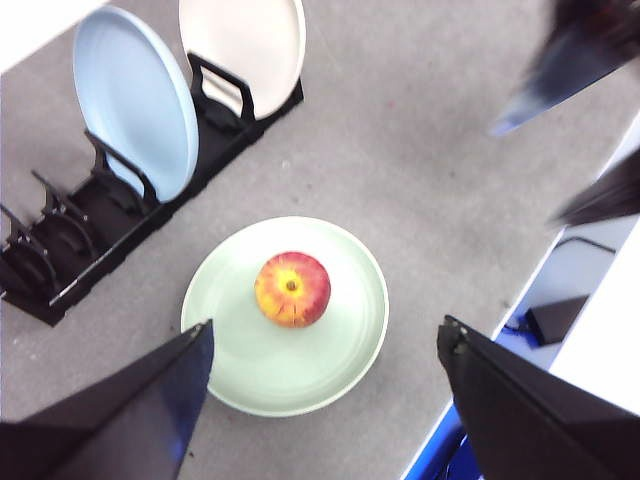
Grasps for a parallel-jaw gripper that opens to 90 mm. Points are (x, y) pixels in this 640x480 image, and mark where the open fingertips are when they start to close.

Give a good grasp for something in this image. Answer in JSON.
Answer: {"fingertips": [[251, 312], [338, 276]]}

